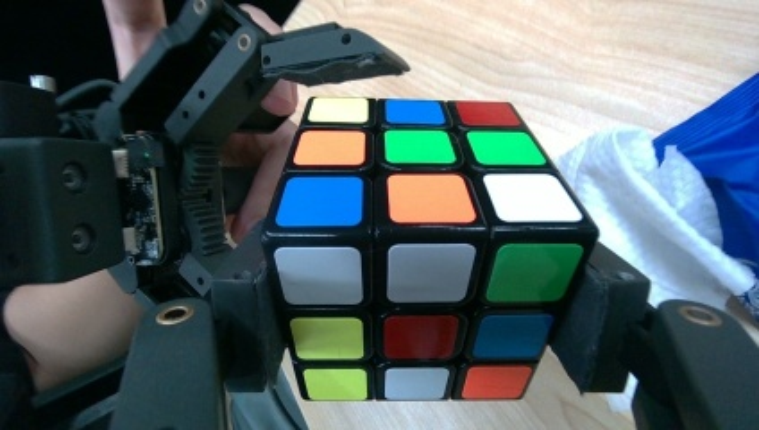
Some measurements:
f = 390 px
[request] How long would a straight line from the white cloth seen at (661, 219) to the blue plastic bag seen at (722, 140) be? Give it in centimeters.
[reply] 4 cm
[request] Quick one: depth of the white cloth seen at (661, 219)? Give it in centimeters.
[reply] 14 cm
